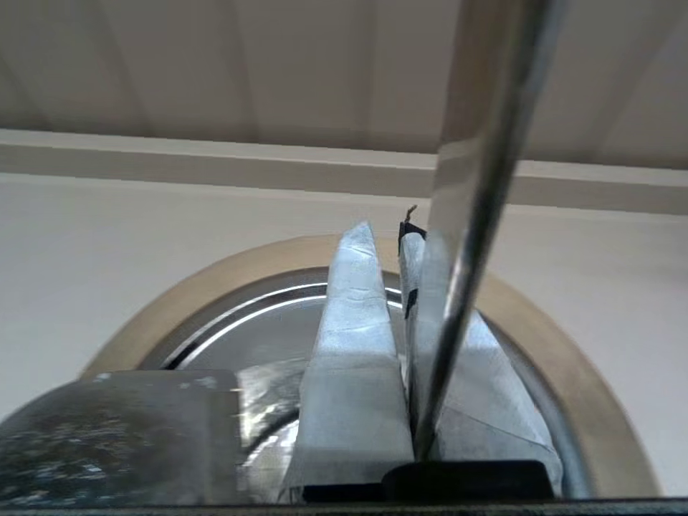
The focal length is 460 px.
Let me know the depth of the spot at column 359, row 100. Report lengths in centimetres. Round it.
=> 30 cm
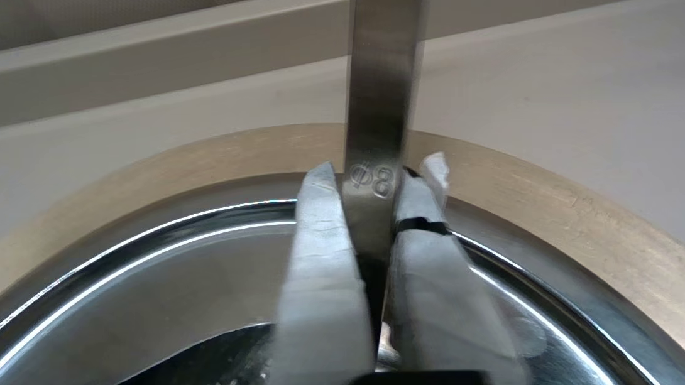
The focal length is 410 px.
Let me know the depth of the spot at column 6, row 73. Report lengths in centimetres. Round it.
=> 16 cm
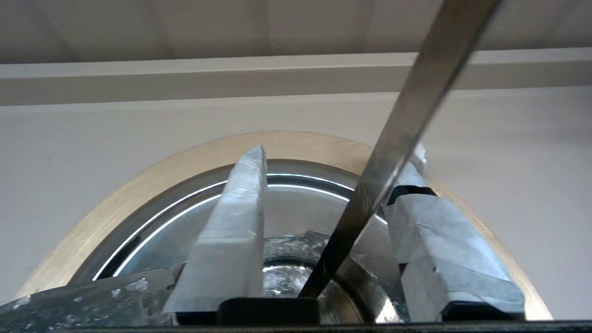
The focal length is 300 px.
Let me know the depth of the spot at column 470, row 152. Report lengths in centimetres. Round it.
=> 22 cm
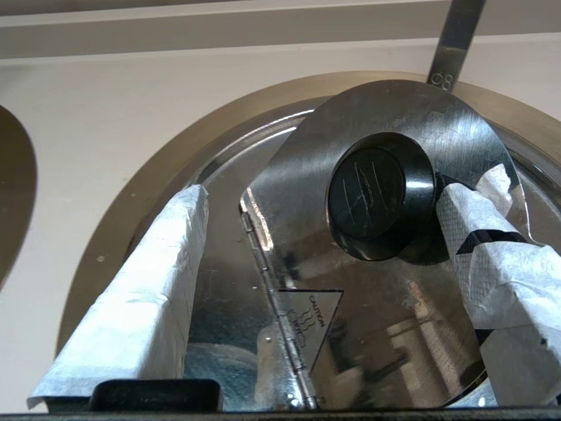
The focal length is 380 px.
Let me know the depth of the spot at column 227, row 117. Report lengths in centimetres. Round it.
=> 24 cm
